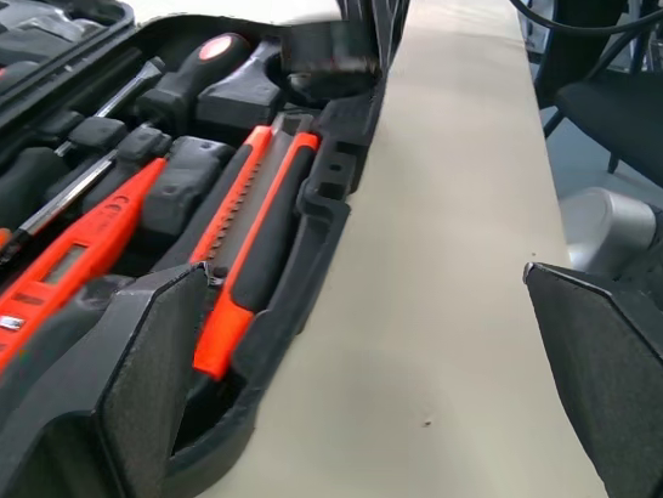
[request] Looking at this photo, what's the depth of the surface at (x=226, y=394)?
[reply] 12.2 cm.
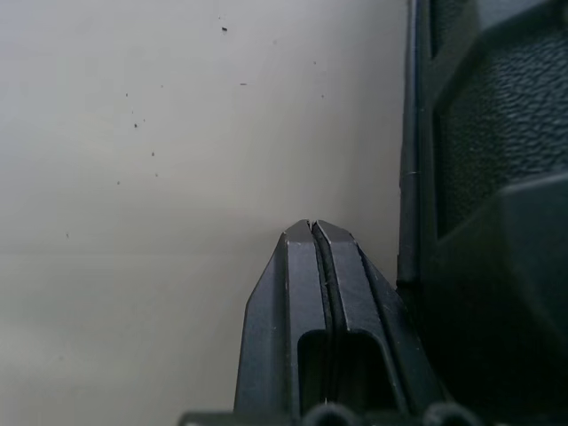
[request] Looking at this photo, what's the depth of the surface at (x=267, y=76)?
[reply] 11.4 cm.
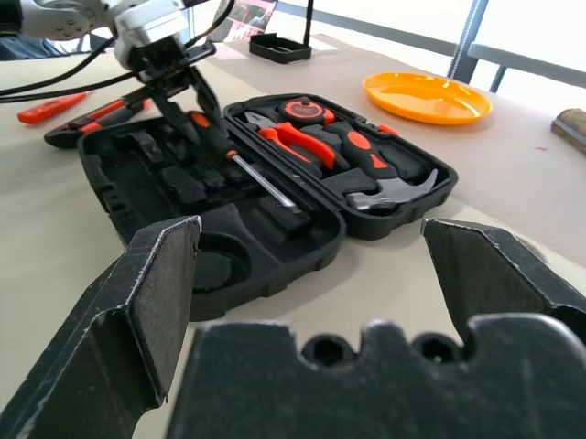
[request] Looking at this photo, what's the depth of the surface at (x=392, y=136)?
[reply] 39.7 cm.
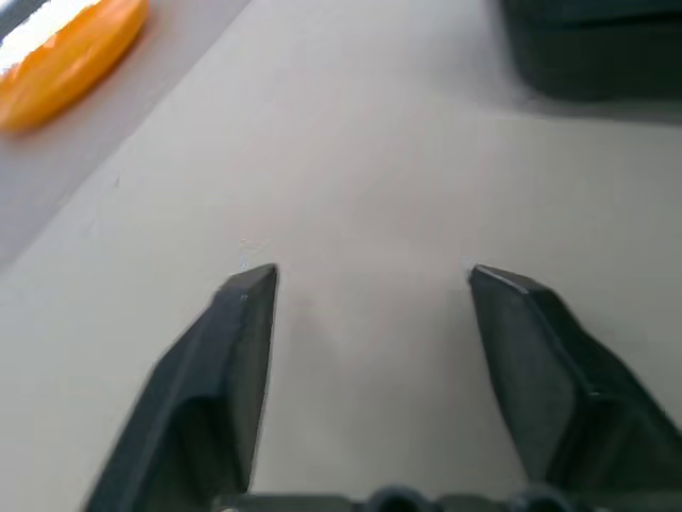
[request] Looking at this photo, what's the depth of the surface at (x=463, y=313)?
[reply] 9.4 cm.
